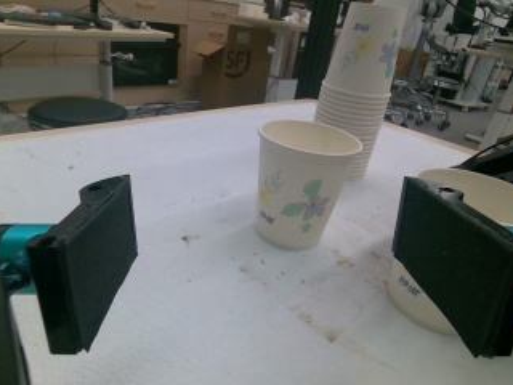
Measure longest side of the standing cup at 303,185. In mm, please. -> Somewhere around 99 mm.
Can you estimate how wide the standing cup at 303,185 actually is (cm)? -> Just about 5.7 cm.
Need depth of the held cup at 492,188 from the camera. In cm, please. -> The camera is 21.2 cm from the held cup at 492,188.
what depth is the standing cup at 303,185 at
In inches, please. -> Maybe 9.0 in.
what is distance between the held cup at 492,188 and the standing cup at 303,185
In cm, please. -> I'd say 11.5 cm.
